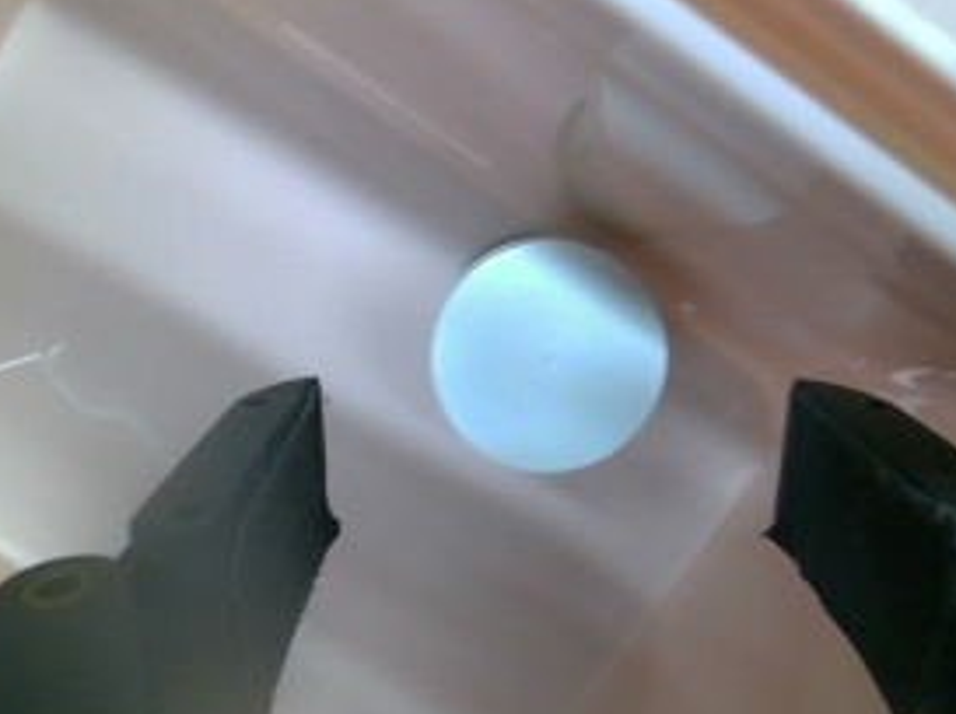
In reality, the small silver cylinder at (548, 351) is 4.0 centimeters wide.
The distance from the camera to the small silver cylinder at (548, 351) comes out to 13.0 centimeters.
